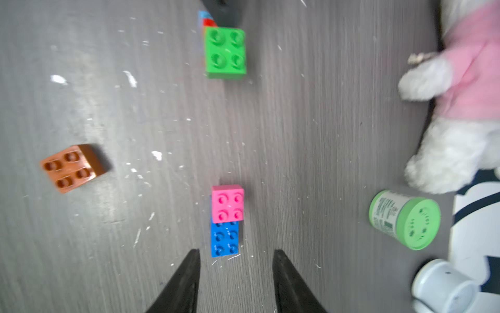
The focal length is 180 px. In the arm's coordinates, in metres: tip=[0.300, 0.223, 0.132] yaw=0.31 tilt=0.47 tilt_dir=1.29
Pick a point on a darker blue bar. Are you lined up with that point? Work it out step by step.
Darker blue bar: at (224, 238)
Where the gripper would land: (221, 205)
Error right in the image ~ 0.005 m
Error up in the image ~ -0.039 m
Image right, in the arm's axes = (cos(yaw), sin(yaw)) = (cos(0.31), sin(0.31)) = (0.952, 0.305)
Image up, in the arm's axes = (-sin(yaw), cos(yaw)) = (-0.305, 0.952)
Move = error right * image right + error up * image up = 0.005 * (0.952, 0.305) + (-0.039) * (-0.305, 0.952) = (0.017, -0.036) m
New position = tip + move = (0.300, 0.223) + (0.017, -0.036) = (0.317, 0.187) m
Length of the move = sqrt(0.017**2 + (-0.036)**2) = 0.040 m
Lined up (within 0.02 m)? 0.040 >= 0.02, so no
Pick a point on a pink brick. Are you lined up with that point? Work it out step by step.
Pink brick: at (228, 204)
Where the gripper would land: (221, 205)
Error right in the image ~ 0.006 m
Error up in the image ~ 0.000 m
Image right, in the arm's axes = (cos(yaw), sin(yaw)) = (cos(0.31), sin(0.31)) = (0.952, 0.305)
Image up, in the arm's axes = (-sin(yaw), cos(yaw)) = (-0.305, 0.952)
Move = error right * image right + error up * image up = 0.006 * (0.952, 0.305) + 0.000 * (-0.305, 0.952) = (0.006, 0.002) m
New position = tip + move = (0.300, 0.223) + (0.006, 0.002) = (0.306, 0.225) m
Length of the move = sqrt(0.006**2 + 0.002**2) = 0.006 m
Lined up (within 0.02 m)? 0.006 < 0.02, so yes
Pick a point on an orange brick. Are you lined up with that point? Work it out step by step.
Orange brick: at (71, 167)
Where the gripper would land: (221, 205)
Error right in the image ~ -0.131 m
Error up in the image ~ 0.036 m
Image right, in the arm's axes = (cos(yaw), sin(yaw)) = (cos(0.31), sin(0.31)) = (0.952, 0.305)
Image up, in the arm's axes = (-sin(yaw), cos(yaw)) = (-0.305, 0.952)
Move = error right * image right + error up * image up = -0.131 * (0.952, 0.305) + 0.036 * (-0.305, 0.952) = (-0.136, -0.006) m
New position = tip + move = (0.300, 0.223) + (-0.136, -0.006) = (0.164, 0.217) m
Length of the move = sqrt((-0.136)**2 + (-0.006)**2) = 0.136 m
Lined up (within 0.02 m)? 0.136 >= 0.02, so no
